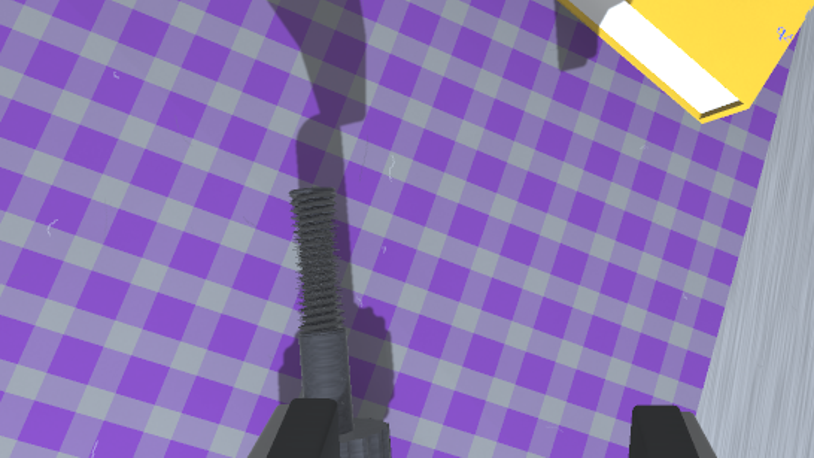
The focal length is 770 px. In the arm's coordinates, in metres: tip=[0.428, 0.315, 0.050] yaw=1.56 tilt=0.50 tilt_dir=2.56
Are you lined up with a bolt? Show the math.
Bolt: at (327, 325)
Spot straight below the gripper: (400, 380)
Offset right in the picture: about -0.022 m
Offset up in the picture: about 0.016 m
Picture right, in the arm's axes = (cos(yaw), sin(yaw)) = (cos(1.56), sin(1.56)) = (0.011, 1.000)
Picture up, in the arm's axes = (-sin(yaw), cos(yaw)) = (-1.000, 0.011)
Move = offset right * picture right + offset up * picture up = -0.022 * (0.011, 1.000) + 0.016 * (-1.000, 0.011) = (-0.016, -0.022) m
Goal = tip + move = (0.428, 0.315) + (-0.016, -0.022) = (0.412, 0.293) m
Length of the move = sqrt((-0.016)^2 + (-0.022)^2) = 0.027 m
Lined up (within 0.02 m)? 0.027 >= 0.02, so no
